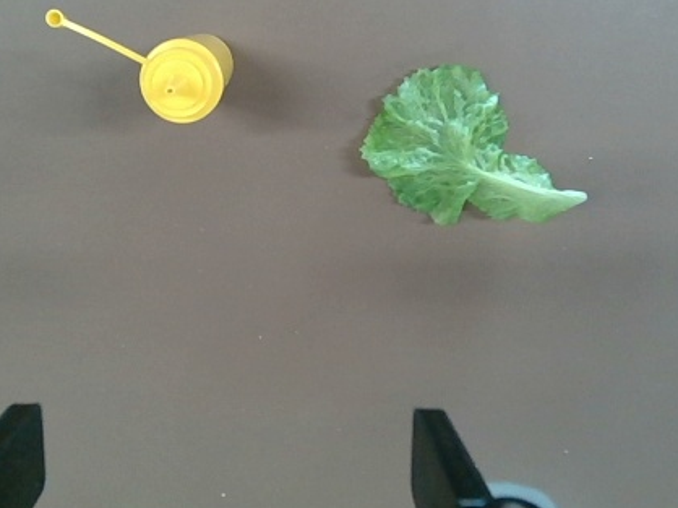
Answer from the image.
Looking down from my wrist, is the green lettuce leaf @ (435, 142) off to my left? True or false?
false
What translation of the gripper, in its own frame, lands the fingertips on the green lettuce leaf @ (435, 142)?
13.9 centimeters right, 6.2 centimeters up, 33.5 centimeters forward
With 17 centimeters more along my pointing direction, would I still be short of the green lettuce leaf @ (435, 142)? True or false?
true
